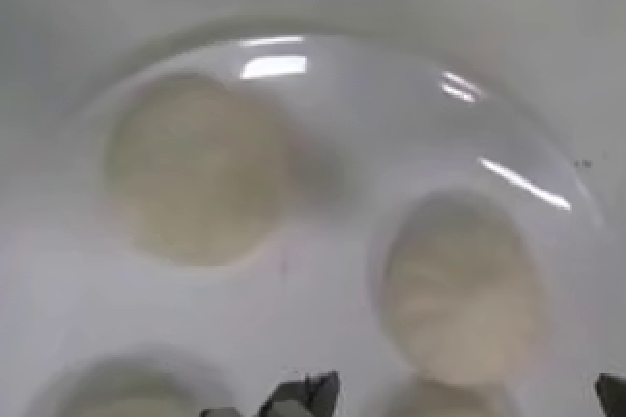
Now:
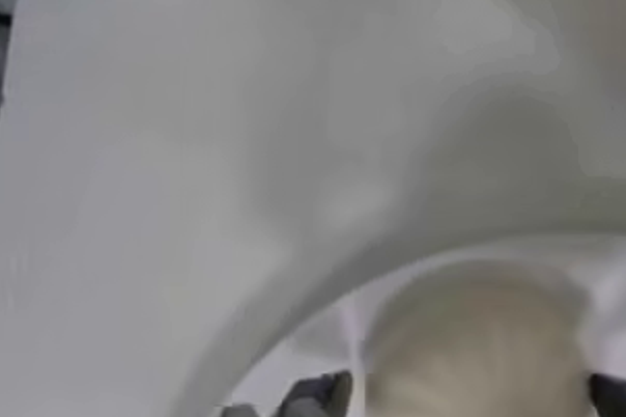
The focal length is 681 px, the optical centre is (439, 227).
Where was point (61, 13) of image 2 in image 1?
out of view
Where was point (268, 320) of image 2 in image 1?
[19, 159]
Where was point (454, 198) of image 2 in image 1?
[162, 39]
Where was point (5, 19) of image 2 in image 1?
out of view
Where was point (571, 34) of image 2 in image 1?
out of view
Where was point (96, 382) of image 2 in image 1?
out of view
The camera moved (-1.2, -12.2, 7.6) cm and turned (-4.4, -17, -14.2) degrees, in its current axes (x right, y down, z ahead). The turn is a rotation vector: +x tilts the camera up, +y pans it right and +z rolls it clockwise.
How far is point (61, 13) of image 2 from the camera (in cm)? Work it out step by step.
In image 1: out of view, so can't triangulate
Depth by eye ~ 26.6 cm
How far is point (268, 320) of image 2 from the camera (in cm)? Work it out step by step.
In image 1: (19, 159)
Lens distortion: small
With the camera's turn undone = (19, 159) rotated by (4.4, 17, 14.2) degrees = (286, 49)
Shift in y = 49 - 320 = -271 px
Pixels from centre = 49 - 227 = -178 px
Depth = (focal length * move down - pixels from centre * move ahead) / shift = (681 * (-12.2) - (-178) * 7.6) / (-271) = (-8308.2 - (-1352.8)) / (-271) = -6955.4 / (-271) = 25.7 cm
